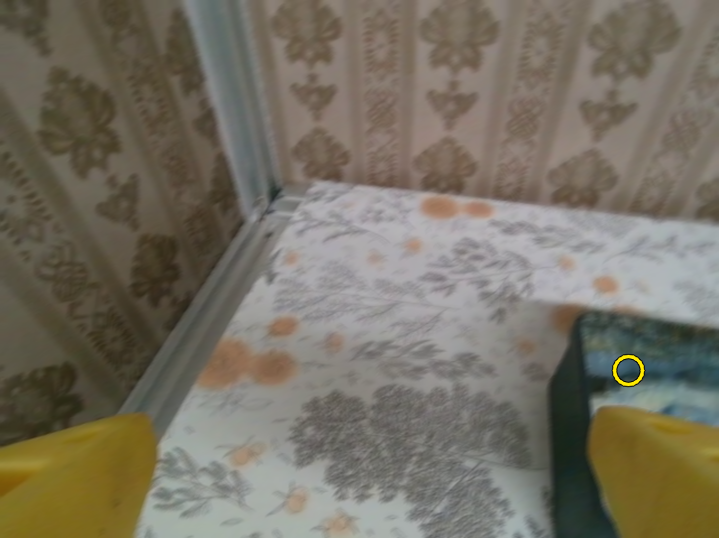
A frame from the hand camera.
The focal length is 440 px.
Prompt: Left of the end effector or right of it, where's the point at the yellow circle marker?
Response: Right

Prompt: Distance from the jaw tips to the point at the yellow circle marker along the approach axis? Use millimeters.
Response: Approx. 117 mm

